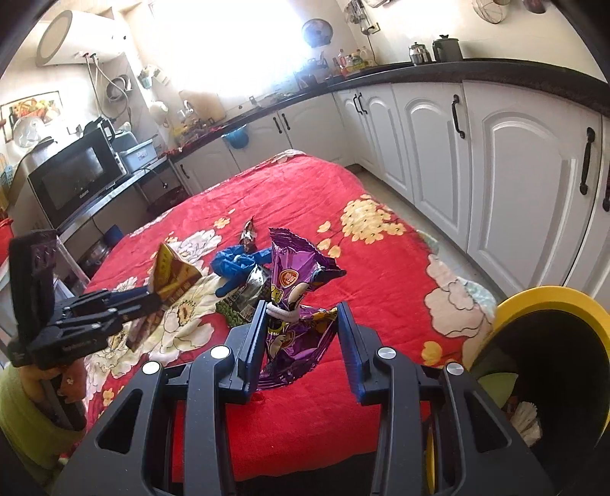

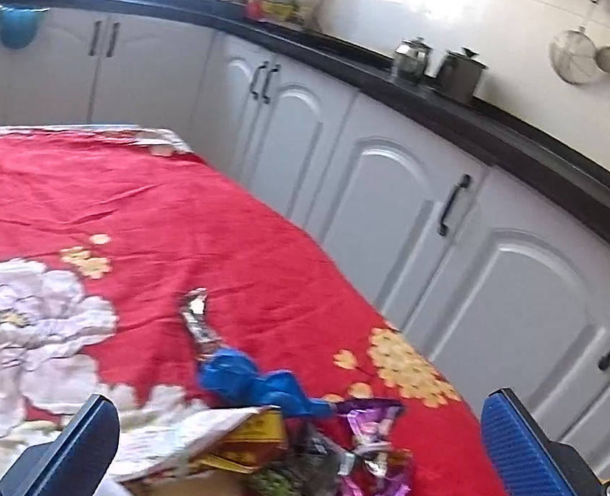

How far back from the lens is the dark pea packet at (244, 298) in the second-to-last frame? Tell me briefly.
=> Somewhere near 21.7 cm.
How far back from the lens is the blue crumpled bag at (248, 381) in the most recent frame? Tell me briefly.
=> 25.3 cm, roughly.
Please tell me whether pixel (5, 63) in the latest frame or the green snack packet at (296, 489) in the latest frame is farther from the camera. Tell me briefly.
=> Pixel (5, 63) in the latest frame is more distant.
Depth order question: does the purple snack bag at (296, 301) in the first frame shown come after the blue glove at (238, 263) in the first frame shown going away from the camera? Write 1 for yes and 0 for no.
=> 0
